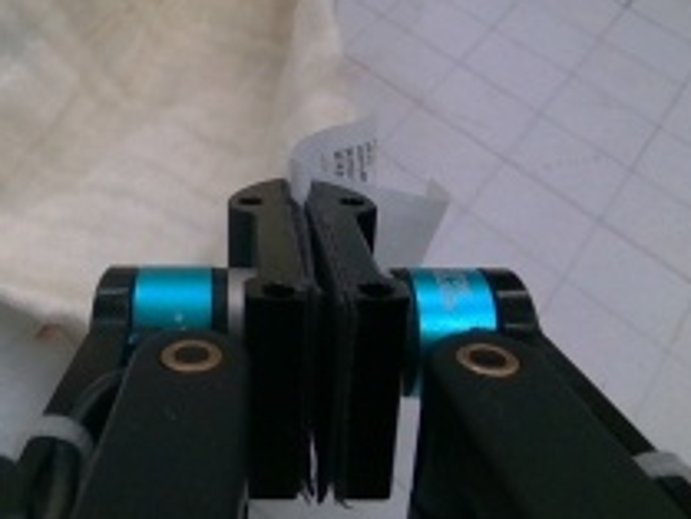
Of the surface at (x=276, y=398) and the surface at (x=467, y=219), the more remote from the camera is the surface at (x=467, y=219).
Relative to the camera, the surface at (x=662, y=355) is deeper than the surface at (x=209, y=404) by 3.7 in.
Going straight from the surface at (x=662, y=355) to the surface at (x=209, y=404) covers 4.8 in.
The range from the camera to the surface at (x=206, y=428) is 2.4 in.
